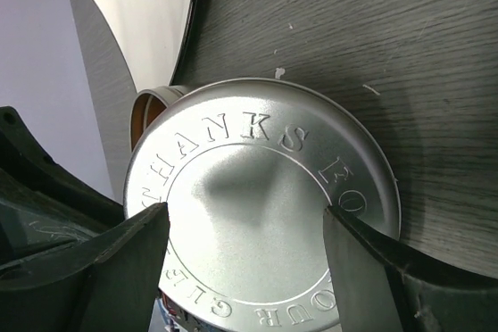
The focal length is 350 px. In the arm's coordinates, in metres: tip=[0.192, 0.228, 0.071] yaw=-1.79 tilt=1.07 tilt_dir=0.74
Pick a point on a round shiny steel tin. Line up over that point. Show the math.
Round shiny steel tin: at (248, 157)
Spot straight below the gripper: (261, 207)
Gap right in the image ≈ -0.007 m
Gap up in the image ≈ 0.021 m
Image right, in the arm's axes = (cos(yaw), sin(yaw)) = (cos(-1.79), sin(-1.79)) = (-0.217, -0.976)
Image up, in the arm's axes = (-sin(yaw), cos(yaw)) = (0.976, -0.217)
Move = gap right * image right + gap up * image up = -0.007 * (-0.217, -0.976) + 0.021 * (0.976, -0.217) = (0.022, 0.002) m
Goal = tip + move = (0.192, 0.228) + (0.022, 0.002) = (0.214, 0.230) m
Length of the move = sqrt(0.022^2 + 0.002^2) = 0.022 m
Lined up before the move (within 0.02 m)? 0.022 >= 0.02, so no
